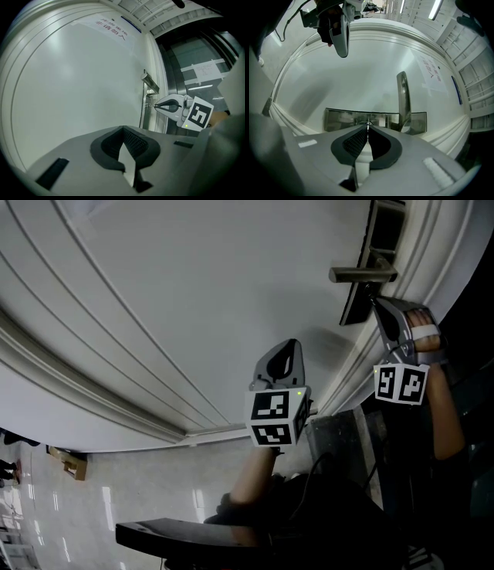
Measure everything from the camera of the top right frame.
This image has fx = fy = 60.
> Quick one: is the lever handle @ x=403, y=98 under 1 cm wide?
no
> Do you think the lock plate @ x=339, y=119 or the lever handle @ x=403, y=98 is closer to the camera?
the lever handle
